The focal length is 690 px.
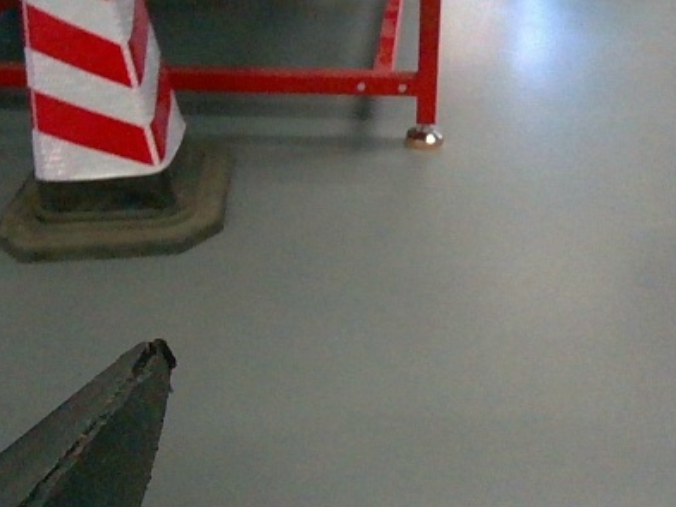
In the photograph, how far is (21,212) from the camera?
3.906ft

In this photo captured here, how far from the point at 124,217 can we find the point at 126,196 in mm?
34

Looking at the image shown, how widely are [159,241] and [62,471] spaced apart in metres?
1.071

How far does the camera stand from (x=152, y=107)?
1126 mm

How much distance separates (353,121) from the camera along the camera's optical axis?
1.530 meters

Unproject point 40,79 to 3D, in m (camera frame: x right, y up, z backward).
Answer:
(-0.448, 0.264, -1.052)

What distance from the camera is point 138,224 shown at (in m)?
1.148

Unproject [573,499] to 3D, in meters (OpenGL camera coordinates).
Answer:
(0.254, -0.264, -0.745)

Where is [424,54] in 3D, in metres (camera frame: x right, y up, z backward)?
(0.167, 0.388, -1.310)

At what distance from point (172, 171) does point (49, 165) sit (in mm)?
195

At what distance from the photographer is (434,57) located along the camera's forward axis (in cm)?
131.3

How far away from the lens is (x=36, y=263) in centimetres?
111.7

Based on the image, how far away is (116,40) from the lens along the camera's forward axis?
1.034 m

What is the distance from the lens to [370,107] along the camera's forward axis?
5.194ft

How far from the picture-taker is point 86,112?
108.2 centimetres
